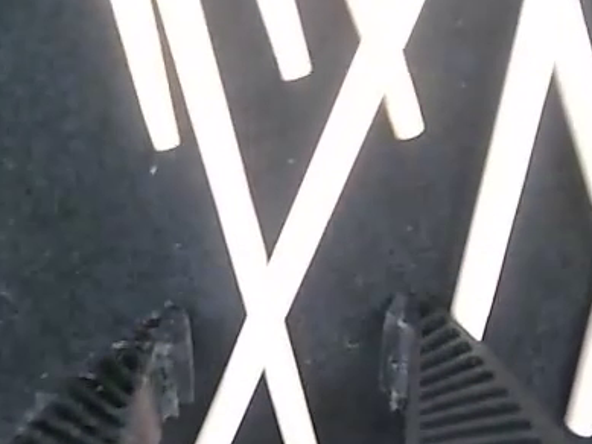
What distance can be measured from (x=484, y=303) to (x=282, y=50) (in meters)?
0.06

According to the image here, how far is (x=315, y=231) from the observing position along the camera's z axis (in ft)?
0.38

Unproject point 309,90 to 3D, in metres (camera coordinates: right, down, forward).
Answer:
(0.002, -0.020, 0.106)

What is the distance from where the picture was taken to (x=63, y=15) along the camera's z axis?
96mm

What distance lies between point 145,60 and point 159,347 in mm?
44

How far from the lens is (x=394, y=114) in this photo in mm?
108

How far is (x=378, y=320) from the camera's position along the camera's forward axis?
12.6cm

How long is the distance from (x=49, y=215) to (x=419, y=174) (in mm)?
60

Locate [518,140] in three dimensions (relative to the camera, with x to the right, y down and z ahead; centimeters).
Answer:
(3.4, -1.3, 11.0)

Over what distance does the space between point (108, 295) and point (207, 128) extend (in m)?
0.04

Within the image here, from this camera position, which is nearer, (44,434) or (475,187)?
(44,434)

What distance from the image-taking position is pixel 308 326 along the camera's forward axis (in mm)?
124

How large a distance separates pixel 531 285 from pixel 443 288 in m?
0.02

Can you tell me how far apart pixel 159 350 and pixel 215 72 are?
0.145 ft

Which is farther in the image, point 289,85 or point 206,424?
point 206,424

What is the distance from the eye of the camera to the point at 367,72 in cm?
10.5

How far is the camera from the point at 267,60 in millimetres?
103

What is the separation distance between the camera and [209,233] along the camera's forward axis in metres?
0.11

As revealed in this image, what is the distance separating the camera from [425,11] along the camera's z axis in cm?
10.3

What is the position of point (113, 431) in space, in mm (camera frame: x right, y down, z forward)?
(-25, 29, 94)
